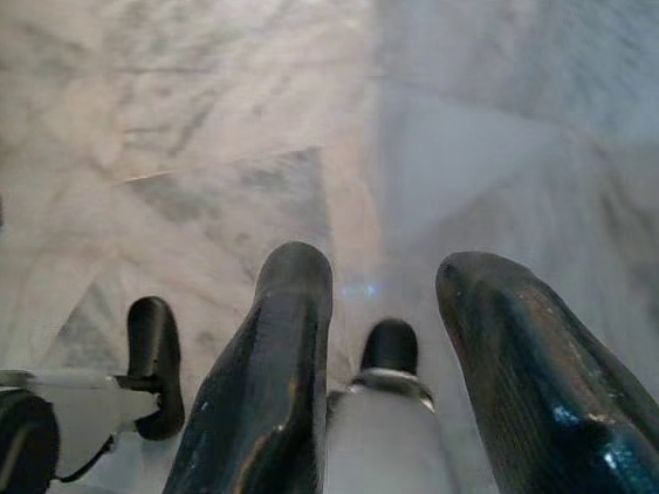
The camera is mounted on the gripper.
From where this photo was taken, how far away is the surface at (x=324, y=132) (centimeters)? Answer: 64.4
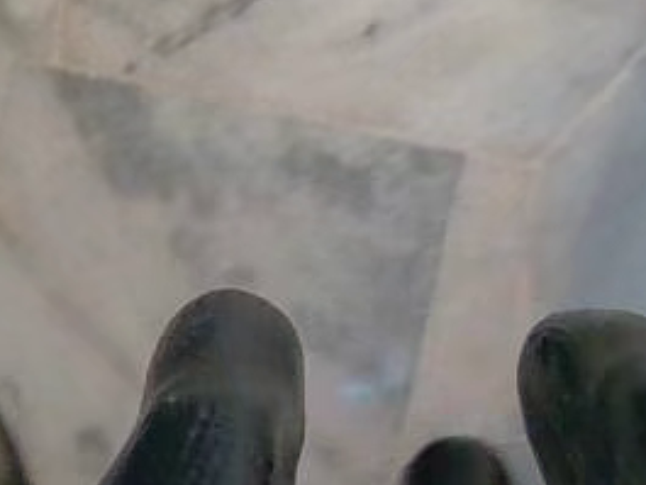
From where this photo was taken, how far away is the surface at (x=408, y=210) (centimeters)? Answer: 62.9
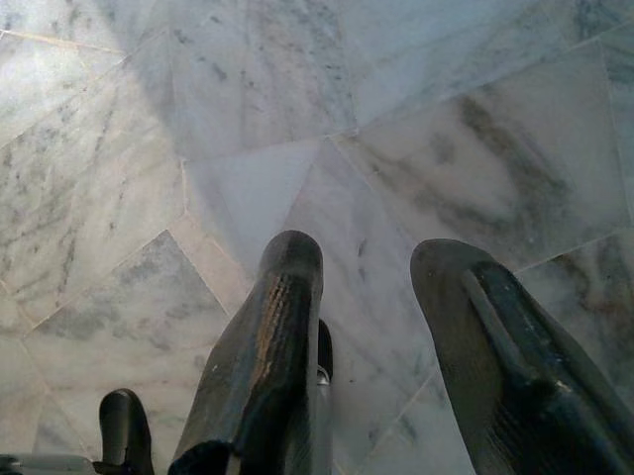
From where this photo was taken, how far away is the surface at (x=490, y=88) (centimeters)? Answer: 69.1
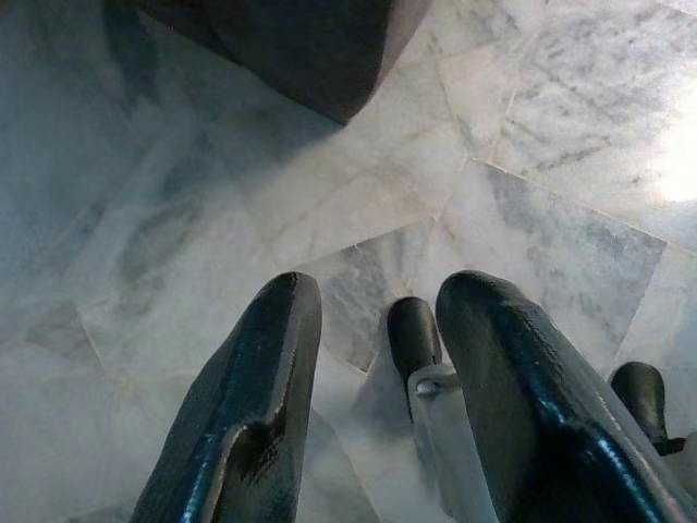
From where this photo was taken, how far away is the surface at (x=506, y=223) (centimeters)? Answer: 66.2
